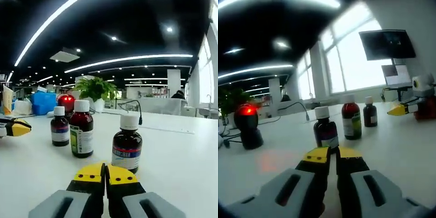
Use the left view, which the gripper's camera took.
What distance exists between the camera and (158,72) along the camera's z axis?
16.174 feet

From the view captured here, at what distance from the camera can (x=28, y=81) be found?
5.029 metres

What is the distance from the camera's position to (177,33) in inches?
86.06

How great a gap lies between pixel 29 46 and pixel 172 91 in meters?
5.929

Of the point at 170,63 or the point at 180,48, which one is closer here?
the point at 180,48

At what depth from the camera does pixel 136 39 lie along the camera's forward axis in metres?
2.946

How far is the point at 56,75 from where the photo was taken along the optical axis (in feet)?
16.757

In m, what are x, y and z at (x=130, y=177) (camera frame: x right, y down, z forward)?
(0.017, 0.052, 0.074)

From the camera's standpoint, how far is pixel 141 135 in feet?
1.219

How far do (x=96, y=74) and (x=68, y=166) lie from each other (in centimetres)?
555.8

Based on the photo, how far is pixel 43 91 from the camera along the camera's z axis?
68.0 centimetres

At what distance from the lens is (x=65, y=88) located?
510.7 cm

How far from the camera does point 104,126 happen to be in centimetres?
48.6

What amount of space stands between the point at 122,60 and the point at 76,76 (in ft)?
8.375

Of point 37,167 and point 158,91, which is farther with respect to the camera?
point 158,91

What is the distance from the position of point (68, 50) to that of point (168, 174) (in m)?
4.401

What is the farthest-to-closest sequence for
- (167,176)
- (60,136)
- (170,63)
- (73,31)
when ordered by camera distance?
(170,63) > (73,31) > (60,136) > (167,176)

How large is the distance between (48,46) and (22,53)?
3.664 ft

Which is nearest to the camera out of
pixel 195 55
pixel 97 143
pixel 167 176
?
pixel 167 176

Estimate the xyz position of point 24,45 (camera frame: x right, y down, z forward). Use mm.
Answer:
(-2965, -2239, 2627)

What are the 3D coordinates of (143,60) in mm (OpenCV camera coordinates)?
(1435, -2046, 4284)

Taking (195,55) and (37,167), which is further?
(195,55)

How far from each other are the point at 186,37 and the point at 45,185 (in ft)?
12.658
